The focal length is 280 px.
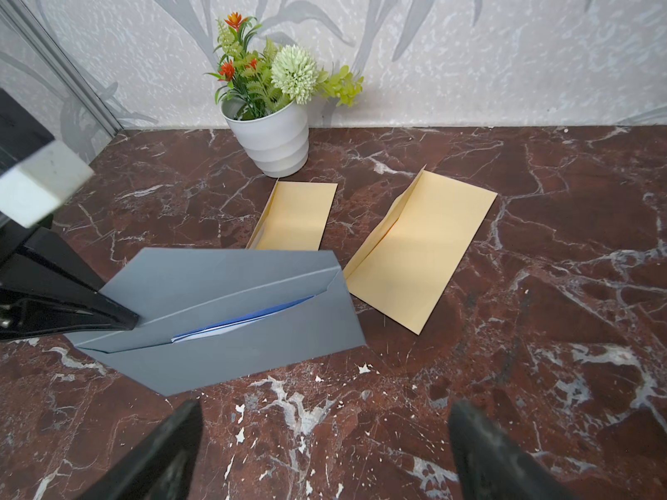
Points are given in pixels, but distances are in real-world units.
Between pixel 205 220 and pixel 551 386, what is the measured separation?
49.1 cm

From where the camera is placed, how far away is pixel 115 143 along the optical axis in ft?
2.165

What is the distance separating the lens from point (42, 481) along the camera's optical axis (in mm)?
288

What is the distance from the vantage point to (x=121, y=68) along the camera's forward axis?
59.8 cm

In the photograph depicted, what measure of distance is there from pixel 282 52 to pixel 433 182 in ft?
0.866

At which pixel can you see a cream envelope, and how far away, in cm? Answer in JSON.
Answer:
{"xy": [296, 217], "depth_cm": 43.2}

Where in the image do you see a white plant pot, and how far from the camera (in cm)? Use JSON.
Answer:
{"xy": [274, 139], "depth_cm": 41.4}

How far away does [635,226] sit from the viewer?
1.110ft

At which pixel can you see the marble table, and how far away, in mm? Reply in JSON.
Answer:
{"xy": [560, 355], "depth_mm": 280}

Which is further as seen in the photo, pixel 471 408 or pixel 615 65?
pixel 615 65

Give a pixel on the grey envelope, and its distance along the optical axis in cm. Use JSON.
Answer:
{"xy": [235, 346], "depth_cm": 25.2}

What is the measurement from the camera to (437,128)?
0.489 m

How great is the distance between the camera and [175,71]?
1.876 feet

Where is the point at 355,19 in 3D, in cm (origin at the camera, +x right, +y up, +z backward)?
(3.3, 32.9, -43.4)

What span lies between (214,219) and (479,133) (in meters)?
0.452

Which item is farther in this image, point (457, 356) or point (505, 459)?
point (457, 356)

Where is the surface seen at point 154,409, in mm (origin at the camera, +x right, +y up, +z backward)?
(-205, -170, -311)

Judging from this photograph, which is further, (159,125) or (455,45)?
(159,125)

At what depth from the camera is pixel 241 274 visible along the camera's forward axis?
0.621 ft

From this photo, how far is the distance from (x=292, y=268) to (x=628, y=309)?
0.344 metres

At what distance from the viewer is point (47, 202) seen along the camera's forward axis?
124 millimetres
